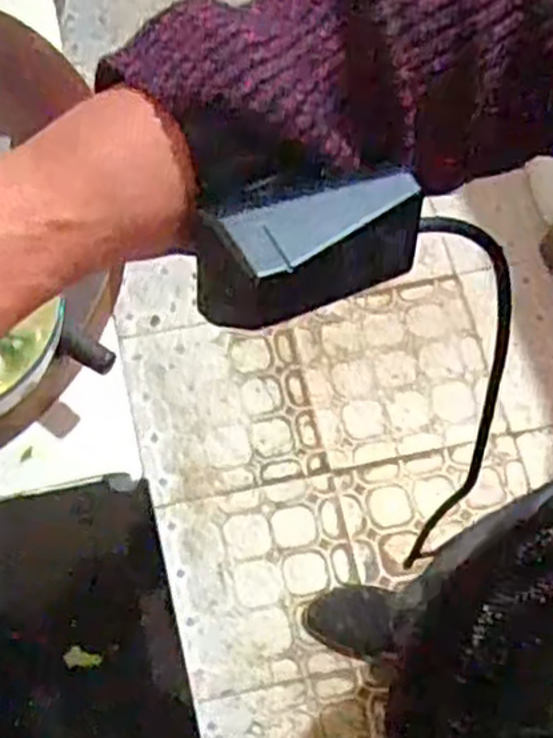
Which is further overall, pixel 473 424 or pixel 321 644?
pixel 473 424

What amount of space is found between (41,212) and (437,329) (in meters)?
1.259

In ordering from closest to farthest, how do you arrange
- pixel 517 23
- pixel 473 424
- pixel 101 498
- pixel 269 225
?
pixel 269 225, pixel 517 23, pixel 101 498, pixel 473 424

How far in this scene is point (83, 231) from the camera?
0.243 m

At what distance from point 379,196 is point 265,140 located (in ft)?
0.121

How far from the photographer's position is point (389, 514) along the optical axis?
4.411ft

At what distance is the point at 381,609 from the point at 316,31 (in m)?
1.086

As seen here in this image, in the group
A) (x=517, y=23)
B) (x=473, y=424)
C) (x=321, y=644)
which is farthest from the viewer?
(x=473, y=424)

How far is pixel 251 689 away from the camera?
4.066 ft

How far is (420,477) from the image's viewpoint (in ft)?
4.508

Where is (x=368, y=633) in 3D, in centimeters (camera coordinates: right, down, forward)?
(13.1, 38.1, 125.0)

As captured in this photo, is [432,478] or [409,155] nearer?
[409,155]

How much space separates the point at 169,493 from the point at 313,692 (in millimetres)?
359

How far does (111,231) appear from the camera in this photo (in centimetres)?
24.8

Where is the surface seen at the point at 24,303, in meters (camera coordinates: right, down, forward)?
(-0.069, -0.018, 0.241)

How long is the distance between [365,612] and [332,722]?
16.2cm

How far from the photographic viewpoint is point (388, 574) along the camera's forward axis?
4.254ft

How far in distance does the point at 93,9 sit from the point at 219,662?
4.067 feet

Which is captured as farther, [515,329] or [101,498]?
[515,329]

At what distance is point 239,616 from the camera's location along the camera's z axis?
4.192 ft

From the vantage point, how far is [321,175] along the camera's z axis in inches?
10.22

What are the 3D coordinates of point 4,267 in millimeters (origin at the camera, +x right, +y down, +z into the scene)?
(-73, -27, 234)

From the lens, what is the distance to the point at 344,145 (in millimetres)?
265
